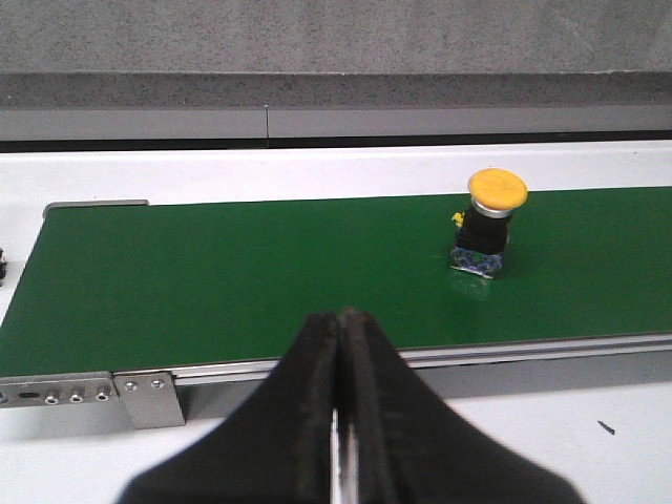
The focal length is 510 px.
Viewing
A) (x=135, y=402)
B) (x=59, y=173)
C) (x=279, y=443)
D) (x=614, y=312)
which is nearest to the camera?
(x=279, y=443)

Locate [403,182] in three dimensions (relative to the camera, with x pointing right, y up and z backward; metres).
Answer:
(0.073, 0.051, -0.563)

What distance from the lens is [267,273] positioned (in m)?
0.37

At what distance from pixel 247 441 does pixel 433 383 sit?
34.8 cm

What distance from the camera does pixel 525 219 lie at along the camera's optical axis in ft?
1.40

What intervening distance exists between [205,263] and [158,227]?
0.06 metres

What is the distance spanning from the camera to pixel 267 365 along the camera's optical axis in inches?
12.70

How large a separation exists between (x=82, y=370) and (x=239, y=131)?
33.7 centimetres

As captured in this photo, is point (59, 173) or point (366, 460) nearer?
point (366, 460)

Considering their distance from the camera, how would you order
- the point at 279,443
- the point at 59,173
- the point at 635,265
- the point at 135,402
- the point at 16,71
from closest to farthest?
the point at 279,443, the point at 135,402, the point at 635,265, the point at 16,71, the point at 59,173

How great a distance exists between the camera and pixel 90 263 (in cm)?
36.9

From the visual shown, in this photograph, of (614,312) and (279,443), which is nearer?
(279,443)

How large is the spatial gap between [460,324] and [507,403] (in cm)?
8.7

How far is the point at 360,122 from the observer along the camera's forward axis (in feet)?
1.92

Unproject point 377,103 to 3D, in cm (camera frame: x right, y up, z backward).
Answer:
(4.5, 13.7, -56.6)

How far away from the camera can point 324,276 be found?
371 mm

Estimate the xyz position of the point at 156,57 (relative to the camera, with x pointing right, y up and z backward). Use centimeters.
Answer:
(-18.4, 17.5, -53.0)

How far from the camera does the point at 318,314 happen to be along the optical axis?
112mm

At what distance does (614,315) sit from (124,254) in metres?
0.35

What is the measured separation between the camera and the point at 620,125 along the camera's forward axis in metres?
0.63

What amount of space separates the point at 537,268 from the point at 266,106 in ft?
1.07

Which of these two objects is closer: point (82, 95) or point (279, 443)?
point (279, 443)

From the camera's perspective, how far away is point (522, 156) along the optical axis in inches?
23.83
